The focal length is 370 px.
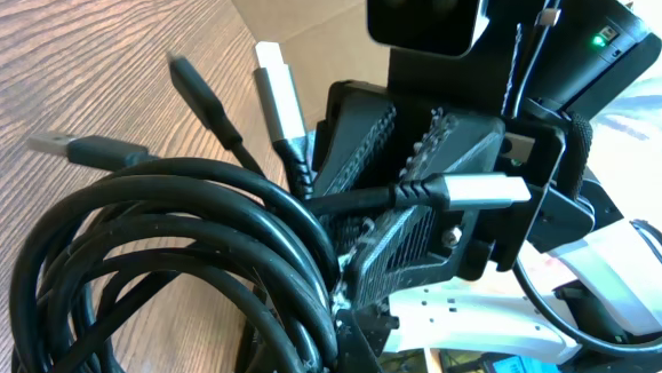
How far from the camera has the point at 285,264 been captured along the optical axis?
7.5 centimetres

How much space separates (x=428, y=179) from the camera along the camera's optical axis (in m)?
0.114

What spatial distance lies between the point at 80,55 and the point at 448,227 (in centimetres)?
37.5

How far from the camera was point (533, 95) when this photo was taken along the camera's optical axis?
20.1cm

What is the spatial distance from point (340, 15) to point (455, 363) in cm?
133.5

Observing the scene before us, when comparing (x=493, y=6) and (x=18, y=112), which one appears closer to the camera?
(x=493, y=6)

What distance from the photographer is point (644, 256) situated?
303 mm

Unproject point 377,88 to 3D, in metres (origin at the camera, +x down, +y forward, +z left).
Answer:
(-0.043, 0.165, -0.021)

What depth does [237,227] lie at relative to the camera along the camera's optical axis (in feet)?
0.240

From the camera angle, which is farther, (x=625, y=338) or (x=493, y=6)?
(x=625, y=338)

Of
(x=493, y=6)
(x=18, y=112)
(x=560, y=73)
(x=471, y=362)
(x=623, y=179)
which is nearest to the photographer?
(x=493, y=6)

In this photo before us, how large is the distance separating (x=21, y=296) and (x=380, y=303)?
32.8 cm

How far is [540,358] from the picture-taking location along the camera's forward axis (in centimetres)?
38.7

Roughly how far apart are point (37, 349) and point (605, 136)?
112.1 cm

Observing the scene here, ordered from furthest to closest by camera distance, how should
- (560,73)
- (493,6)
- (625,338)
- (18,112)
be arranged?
(625,338)
(18,112)
(560,73)
(493,6)

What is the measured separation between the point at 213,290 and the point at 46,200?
0.191 m

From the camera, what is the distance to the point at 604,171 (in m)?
0.972

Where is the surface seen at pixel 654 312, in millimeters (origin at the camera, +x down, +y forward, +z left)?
(113, 333, -289)

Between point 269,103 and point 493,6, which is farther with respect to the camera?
point 493,6

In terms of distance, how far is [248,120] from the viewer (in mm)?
621

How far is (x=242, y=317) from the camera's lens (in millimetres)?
443

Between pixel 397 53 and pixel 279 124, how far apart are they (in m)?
0.084

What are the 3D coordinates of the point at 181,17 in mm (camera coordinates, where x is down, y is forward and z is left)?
(-241, 528, 214)
